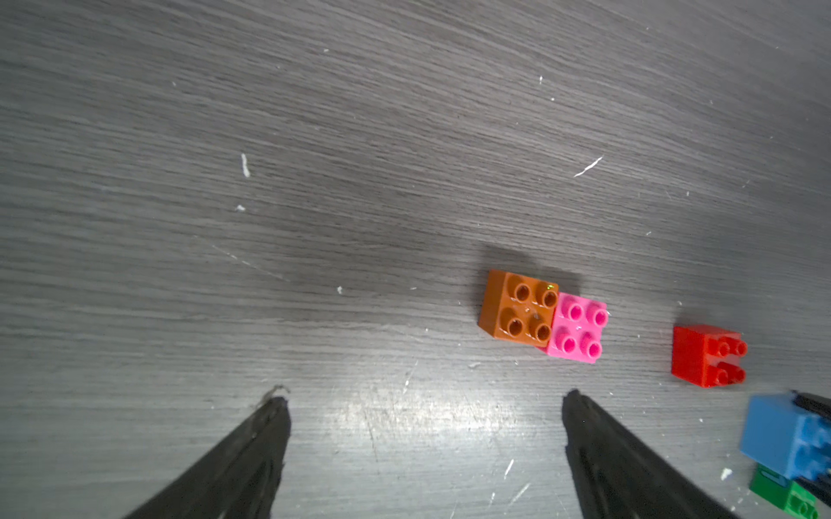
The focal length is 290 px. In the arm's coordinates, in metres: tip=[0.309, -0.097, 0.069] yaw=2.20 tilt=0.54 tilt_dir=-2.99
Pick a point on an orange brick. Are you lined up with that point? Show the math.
Orange brick: pixel (520, 299)
Where the gripper would land: (394, 356)
Error right in the image: about 0.059 m
Error up in the image: about 0.027 m
Image right, in the arm's axes = (cos(yaw), sin(yaw)) = (cos(2.20), sin(2.20)) = (-0.589, 0.808)
Image up, in the arm's axes = (-sin(yaw), cos(yaw)) = (-0.808, -0.589)
Move = error right * image right + error up * image up = 0.059 * (-0.589, 0.808) + 0.027 * (-0.808, -0.589) = (-0.057, 0.032) m
New position = tip + move = (0.309, -0.097) + (-0.057, 0.032) = (0.252, -0.065) m
Length of the move = sqrt((-0.057)^2 + 0.032^2) = 0.065 m
Lined up (within 0.02 m)? 0.065 >= 0.02, so no
